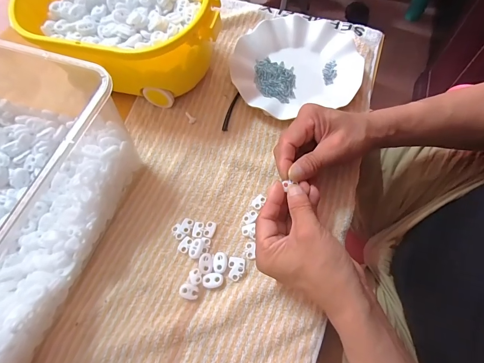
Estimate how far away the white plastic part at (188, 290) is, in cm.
30.6
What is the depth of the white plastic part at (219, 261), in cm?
31.7
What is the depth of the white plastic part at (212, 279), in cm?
30.9
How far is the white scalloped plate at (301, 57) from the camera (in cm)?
41.8
